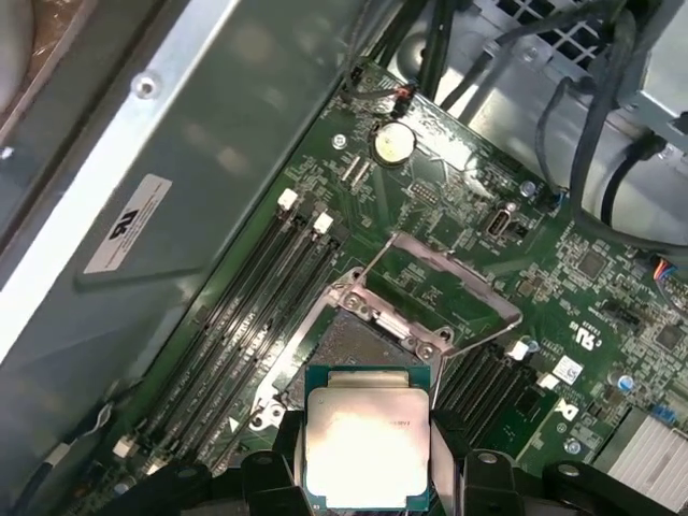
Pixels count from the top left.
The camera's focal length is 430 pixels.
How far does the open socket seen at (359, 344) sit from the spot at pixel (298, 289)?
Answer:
Around 4.3 centimetres, point to point.
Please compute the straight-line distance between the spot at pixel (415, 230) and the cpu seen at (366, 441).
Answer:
Best guess: 11.4 centimetres.
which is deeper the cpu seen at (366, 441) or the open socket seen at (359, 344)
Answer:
The open socket, by depth.
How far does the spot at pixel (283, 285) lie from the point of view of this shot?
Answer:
It's roughly 22.0 centimetres from the lens.
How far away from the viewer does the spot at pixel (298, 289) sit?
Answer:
About 22.0 centimetres from the camera.
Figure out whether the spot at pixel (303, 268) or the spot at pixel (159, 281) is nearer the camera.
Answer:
The spot at pixel (159, 281) is closest.
